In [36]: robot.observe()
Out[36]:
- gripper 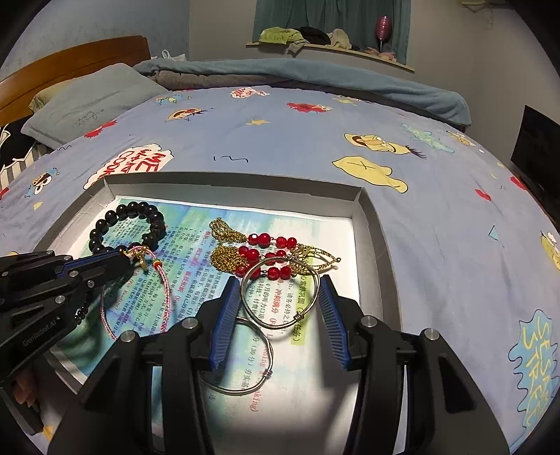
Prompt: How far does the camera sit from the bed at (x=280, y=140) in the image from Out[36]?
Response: Roughly 32.6 centimetres

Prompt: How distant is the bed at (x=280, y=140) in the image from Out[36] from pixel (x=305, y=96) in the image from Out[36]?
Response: Roughly 49.6 centimetres

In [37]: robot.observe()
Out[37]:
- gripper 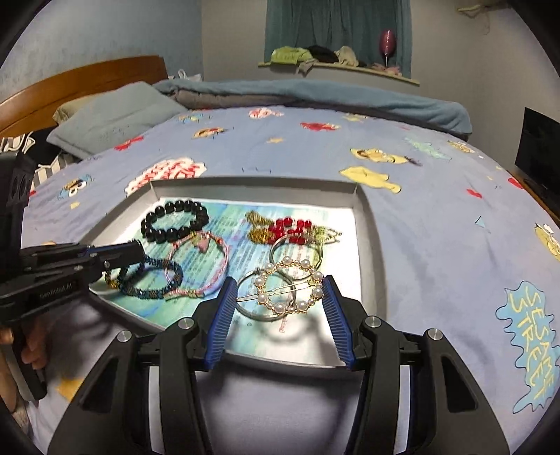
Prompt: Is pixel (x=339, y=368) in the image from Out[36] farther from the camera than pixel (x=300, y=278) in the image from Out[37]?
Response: No

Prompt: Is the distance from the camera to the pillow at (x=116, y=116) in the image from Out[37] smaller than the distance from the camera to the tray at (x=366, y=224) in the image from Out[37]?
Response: No

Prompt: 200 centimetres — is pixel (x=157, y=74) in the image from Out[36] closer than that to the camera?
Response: Yes

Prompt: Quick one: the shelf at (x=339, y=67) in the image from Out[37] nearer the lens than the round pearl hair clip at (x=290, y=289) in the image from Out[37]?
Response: No

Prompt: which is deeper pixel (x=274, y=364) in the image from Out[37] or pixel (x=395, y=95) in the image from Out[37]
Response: Pixel (x=395, y=95) in the image from Out[37]

